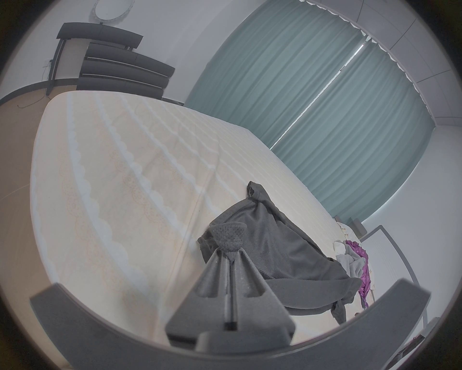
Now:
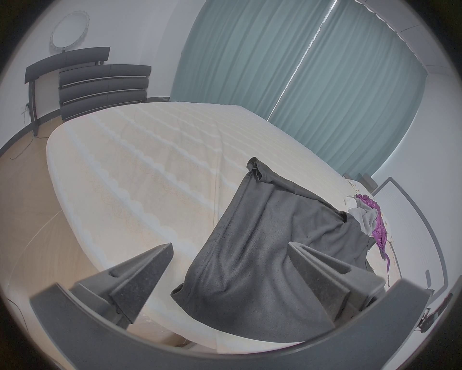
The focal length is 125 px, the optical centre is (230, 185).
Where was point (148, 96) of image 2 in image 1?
[163, 96]
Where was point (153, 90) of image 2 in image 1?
[169, 92]
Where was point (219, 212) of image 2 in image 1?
[190, 242]
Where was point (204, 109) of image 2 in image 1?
[211, 122]
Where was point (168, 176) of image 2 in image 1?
[142, 181]
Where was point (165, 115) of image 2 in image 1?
[168, 116]
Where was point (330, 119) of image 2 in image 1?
[331, 160]
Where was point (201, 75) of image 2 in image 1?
[218, 91]
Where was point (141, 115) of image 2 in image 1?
[143, 109]
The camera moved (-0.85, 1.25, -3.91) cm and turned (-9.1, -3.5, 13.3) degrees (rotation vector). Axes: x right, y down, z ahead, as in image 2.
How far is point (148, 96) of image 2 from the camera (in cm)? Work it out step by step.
Match in image 1: (163, 96)
Lens distortion: too large to triangulate
Depth ≈ 141.2 cm
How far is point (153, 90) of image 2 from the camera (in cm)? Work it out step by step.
Match in image 1: (169, 92)
Lens distortion: too large to triangulate
Depth ≈ 140.1 cm
